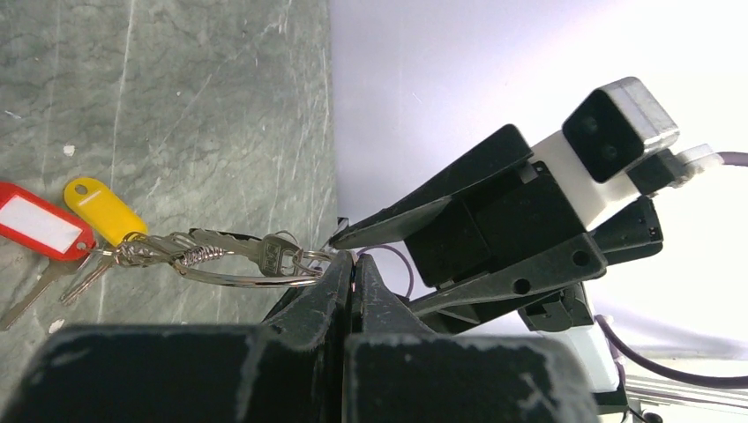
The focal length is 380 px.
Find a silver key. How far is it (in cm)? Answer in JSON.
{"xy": [58, 269], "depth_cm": 20.0}
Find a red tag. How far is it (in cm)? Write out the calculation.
Location: (37, 225)
Endpoints: (30, 248), (52, 204)
Apparent size = √((52 - 30)² + (248 - 204)²) = 49 px
Real size ≈ 2.2 cm
Distance = focal length × real size / apparent size = 380 × 2.2 / 49 = 17.1 cm
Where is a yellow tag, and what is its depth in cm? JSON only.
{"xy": [92, 200], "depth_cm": 20.5}
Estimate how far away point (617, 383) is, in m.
0.435
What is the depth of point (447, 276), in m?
0.223
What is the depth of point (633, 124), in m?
0.178
